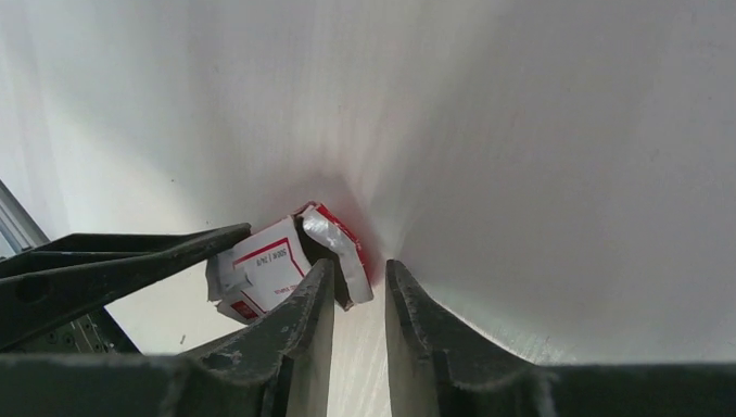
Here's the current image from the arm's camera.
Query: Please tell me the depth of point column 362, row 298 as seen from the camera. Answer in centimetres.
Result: approx. 15.5 cm
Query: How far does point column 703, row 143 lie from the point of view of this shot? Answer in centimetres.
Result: approx. 8.8 cm
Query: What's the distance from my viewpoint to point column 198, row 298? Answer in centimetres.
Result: approx. 26.1 cm
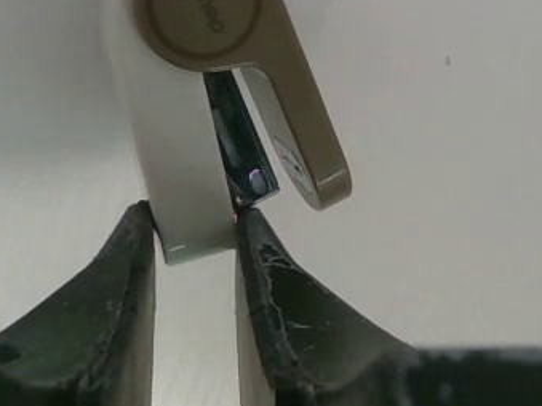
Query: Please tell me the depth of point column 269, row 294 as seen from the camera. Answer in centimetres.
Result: approx. 9.5 cm
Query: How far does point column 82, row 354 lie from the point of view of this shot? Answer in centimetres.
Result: approx. 7.3 cm
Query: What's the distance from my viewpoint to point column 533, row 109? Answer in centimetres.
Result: approx. 21.0 cm
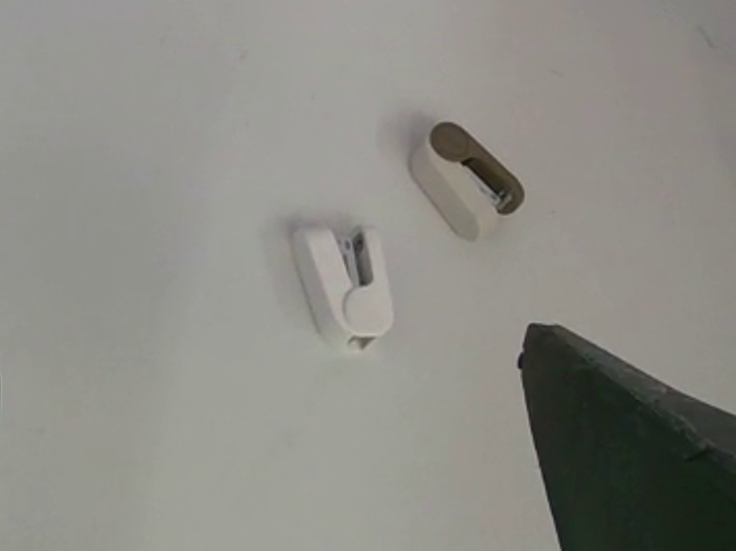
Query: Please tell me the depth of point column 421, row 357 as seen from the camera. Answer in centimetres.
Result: approx. 47.3 cm
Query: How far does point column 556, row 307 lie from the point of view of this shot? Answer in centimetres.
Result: approx. 52.1 cm
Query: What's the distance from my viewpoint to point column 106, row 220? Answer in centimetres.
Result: approx. 43.5 cm
